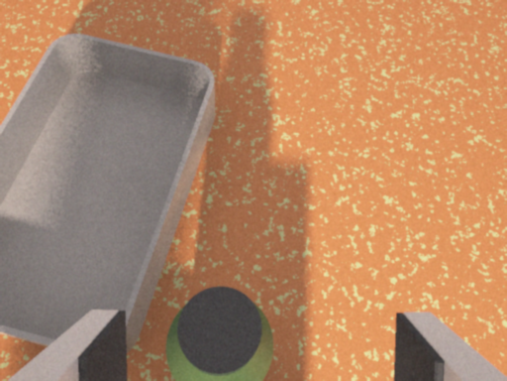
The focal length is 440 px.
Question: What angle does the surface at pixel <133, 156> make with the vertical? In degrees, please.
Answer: 90°

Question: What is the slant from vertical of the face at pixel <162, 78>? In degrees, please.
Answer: 0°

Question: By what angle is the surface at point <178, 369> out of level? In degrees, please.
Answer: 70°

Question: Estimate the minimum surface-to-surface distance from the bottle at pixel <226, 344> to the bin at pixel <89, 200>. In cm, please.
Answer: 3.4 cm

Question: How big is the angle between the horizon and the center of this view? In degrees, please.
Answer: 64°

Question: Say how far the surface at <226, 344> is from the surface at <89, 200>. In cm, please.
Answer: 21.7 cm

